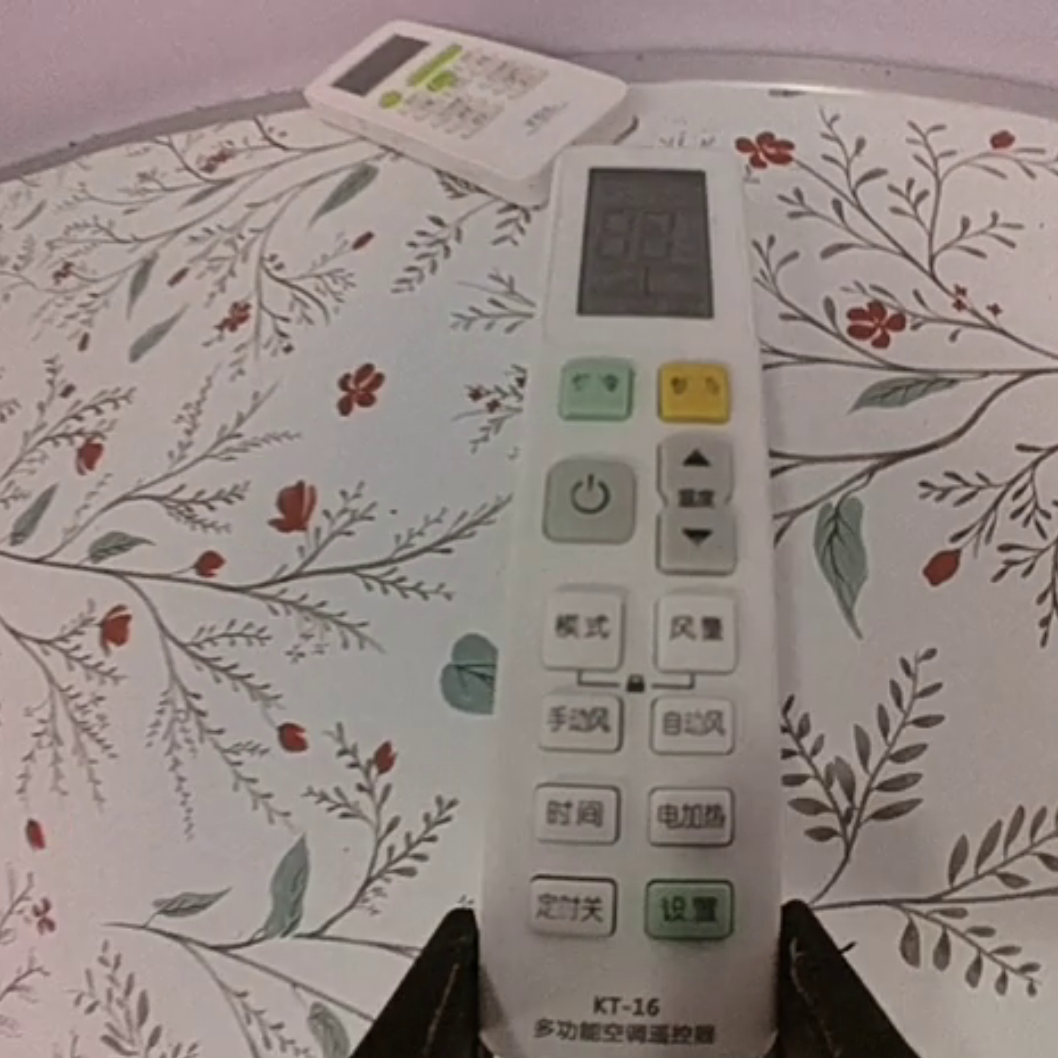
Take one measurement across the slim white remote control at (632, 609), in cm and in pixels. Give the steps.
Actual span ≈ 3.4 cm
Edges: (506, 603), (774, 617)
Span in pixels = √((774 − 506)² + (617 − 603)²) = 268 px
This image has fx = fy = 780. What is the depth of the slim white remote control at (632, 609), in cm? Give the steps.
Distance = focal length × actual span / span in pixels = 780 × 3.4 / 268 = 9.9 cm
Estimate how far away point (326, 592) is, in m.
0.20
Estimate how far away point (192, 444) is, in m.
0.22
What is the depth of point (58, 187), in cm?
32.3
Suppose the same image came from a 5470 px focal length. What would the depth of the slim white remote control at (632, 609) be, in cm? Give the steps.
Distance = focal length × actual span / span in pixels = 5470 × 3.4 / 268 = 69.4 cm
